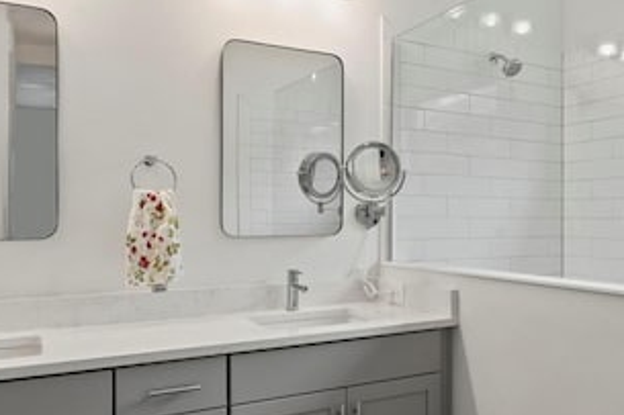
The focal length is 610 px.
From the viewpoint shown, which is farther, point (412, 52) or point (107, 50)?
point (412, 52)

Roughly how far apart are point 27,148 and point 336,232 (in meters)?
1.12

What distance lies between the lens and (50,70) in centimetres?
209

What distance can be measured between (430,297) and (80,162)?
128 centimetres

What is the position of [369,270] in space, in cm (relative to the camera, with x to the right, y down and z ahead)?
(25, 27, 257)

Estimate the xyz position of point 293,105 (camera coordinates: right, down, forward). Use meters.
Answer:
(-0.06, -0.40, 2.45)

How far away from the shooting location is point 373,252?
8.48 feet

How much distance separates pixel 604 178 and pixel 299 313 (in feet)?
4.04

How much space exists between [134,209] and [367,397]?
3.19 ft

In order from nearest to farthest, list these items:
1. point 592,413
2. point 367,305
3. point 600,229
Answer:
point 592,413 → point 600,229 → point 367,305

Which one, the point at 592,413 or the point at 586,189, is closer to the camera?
the point at 592,413

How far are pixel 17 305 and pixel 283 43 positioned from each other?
130 centimetres

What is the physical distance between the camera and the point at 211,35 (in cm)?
232

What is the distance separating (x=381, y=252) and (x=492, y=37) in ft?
3.34

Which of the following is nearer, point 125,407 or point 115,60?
point 125,407

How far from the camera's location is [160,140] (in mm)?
2235

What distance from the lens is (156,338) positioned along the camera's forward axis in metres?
1.86

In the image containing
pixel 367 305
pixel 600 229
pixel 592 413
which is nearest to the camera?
pixel 592 413

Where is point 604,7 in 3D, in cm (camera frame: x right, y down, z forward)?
(105, -72, 208)

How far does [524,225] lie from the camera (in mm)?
2420

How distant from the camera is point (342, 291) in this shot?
8.27 feet

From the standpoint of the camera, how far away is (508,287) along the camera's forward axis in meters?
1.85

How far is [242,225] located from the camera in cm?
234
